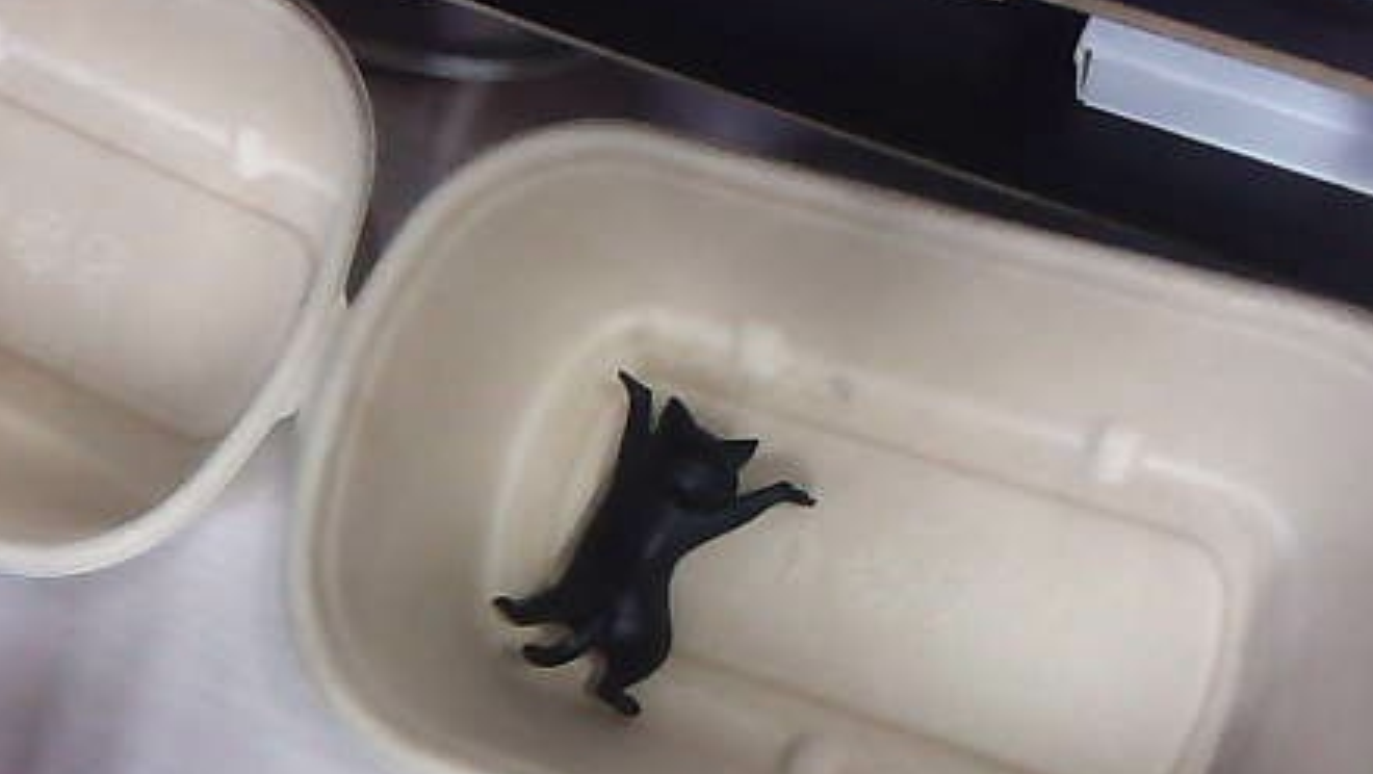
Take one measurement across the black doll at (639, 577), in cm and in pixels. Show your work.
Physical span ≈ 4.8 cm
Edge pixels: (593, 661), (719, 434)
Span in the image = √((719 - 593)² + (661 - 434)²) = 260 px
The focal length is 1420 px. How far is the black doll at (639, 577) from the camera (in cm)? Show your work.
Depth = focal length × physical span / span in the image = 1420 × 4.8 / 260 = 26.2 cm
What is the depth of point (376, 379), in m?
0.24
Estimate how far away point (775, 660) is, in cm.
26.9
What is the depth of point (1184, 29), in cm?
16.0
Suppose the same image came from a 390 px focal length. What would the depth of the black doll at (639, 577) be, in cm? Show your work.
Depth = focal length × physical span / span in the image = 390 × 4.8 / 260 = 7.2 cm
